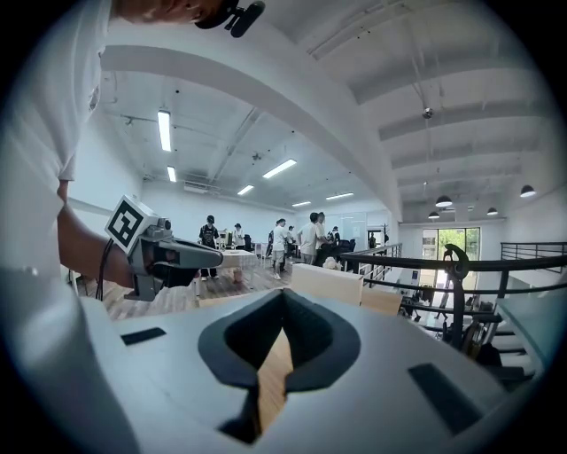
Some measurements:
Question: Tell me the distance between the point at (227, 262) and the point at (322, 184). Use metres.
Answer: Approx. 5.11 meters.

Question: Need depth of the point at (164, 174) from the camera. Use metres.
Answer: Approx. 4.00 meters.

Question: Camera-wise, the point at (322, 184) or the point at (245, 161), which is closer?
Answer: The point at (245, 161).

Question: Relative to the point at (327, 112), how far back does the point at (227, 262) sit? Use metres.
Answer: Approx. 1.19 meters.

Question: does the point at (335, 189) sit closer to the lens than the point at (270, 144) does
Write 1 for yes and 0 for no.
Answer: 0

